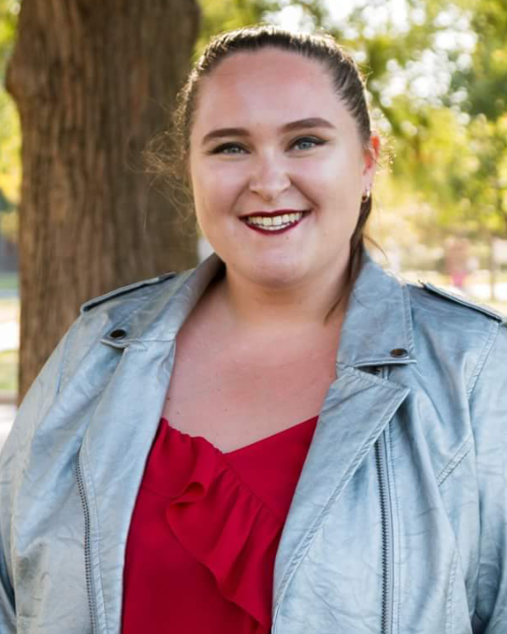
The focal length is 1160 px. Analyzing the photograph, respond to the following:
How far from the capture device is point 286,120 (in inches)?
86.7

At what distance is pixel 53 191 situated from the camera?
4508 millimetres

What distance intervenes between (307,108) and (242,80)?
148mm

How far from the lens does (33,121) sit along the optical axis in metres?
4.55

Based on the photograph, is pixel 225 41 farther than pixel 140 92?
No

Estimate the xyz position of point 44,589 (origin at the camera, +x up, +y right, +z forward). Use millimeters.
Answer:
(-505, -387, 2154)

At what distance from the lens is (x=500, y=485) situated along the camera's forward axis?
6.33 ft

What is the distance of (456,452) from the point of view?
194 centimetres

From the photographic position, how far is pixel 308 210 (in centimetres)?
220

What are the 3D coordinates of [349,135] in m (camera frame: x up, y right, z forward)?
(0.36, 0.19, 2.28)

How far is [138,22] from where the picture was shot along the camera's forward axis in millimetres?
4585

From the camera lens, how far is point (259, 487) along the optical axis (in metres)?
2.06

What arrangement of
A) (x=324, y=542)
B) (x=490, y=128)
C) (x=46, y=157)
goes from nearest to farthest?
(x=324, y=542), (x=46, y=157), (x=490, y=128)

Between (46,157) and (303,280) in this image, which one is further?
(46,157)

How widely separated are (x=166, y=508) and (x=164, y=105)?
109 inches

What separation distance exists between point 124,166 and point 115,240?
290 millimetres

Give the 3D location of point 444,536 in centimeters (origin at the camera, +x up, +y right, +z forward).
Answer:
(-36, 31, 189)

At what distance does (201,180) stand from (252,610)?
32.6 inches

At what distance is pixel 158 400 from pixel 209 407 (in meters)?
0.10

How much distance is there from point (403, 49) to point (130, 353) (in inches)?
314

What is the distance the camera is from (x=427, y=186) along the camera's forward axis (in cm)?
1300

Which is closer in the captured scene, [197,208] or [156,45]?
[197,208]

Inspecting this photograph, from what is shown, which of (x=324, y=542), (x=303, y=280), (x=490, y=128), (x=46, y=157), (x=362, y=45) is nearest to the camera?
(x=324, y=542)
